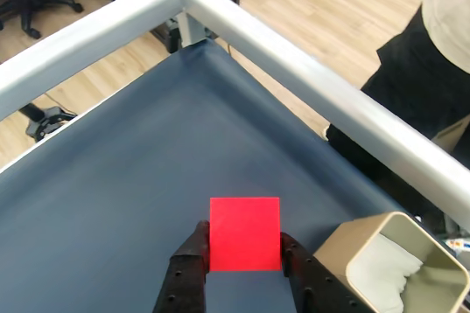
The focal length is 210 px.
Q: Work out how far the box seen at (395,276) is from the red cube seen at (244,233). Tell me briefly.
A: Estimated: 0.187 meters.
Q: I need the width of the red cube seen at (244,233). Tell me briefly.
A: roughly 0.039 meters
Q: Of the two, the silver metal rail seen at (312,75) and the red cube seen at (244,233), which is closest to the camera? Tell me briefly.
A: The red cube is closer to the camera.
